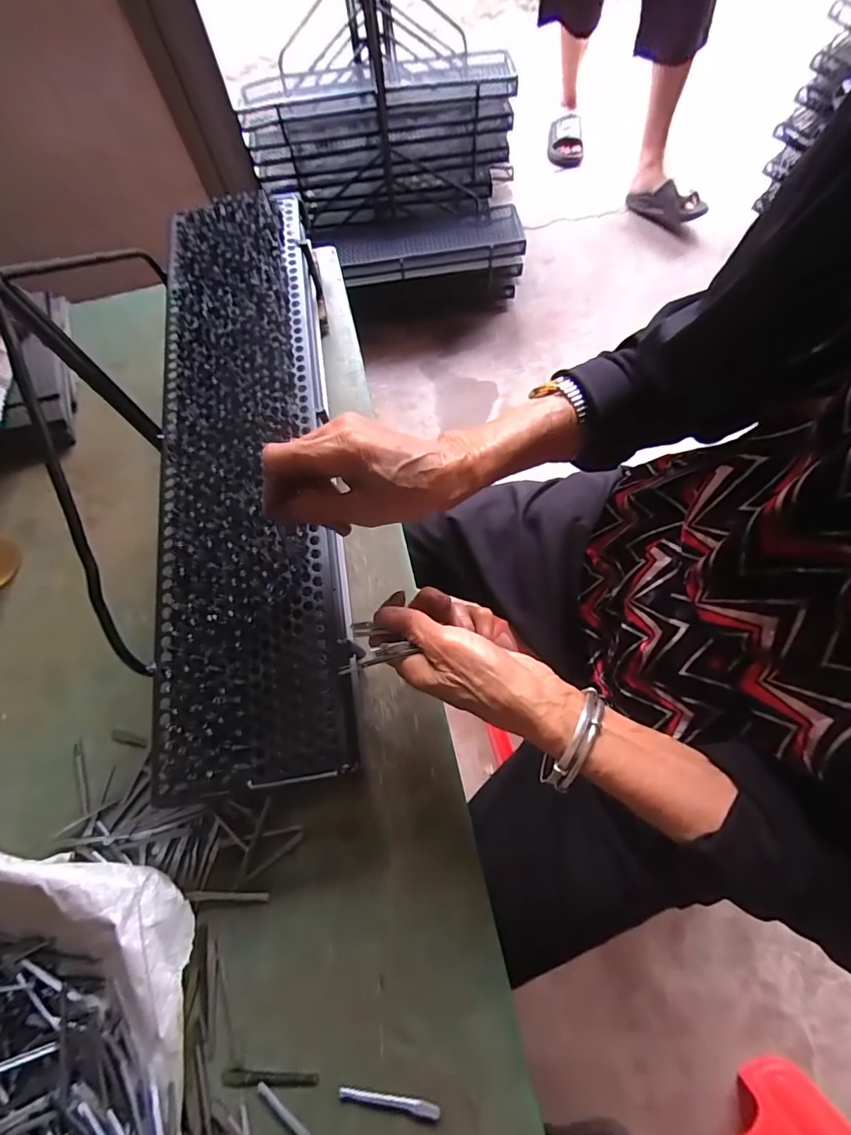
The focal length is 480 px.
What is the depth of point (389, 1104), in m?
0.32
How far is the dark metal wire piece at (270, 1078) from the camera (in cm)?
33.1
